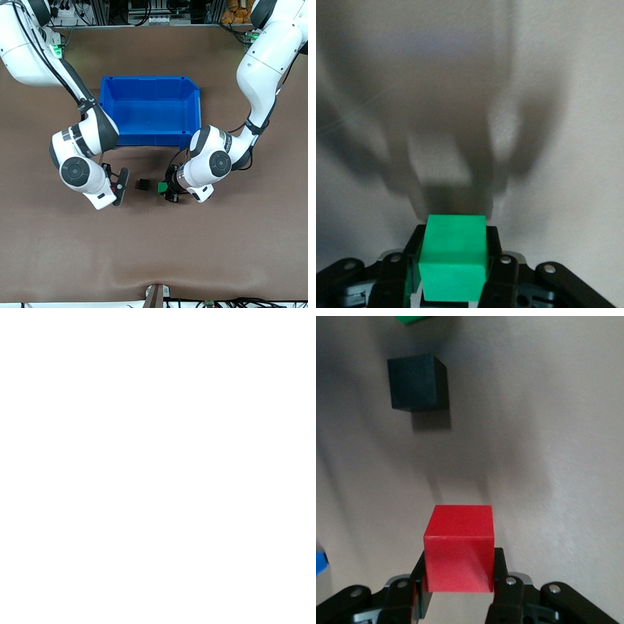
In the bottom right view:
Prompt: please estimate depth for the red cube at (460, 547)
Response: About 12.1 cm.

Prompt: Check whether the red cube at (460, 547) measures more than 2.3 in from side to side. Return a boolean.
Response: False

